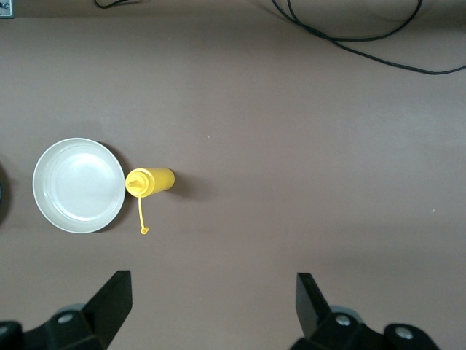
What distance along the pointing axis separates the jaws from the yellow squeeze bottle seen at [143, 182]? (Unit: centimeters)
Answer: 28.5 centimeters in the pointing direction.
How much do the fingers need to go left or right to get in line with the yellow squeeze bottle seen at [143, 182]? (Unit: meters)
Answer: 0.131 meters to the left.
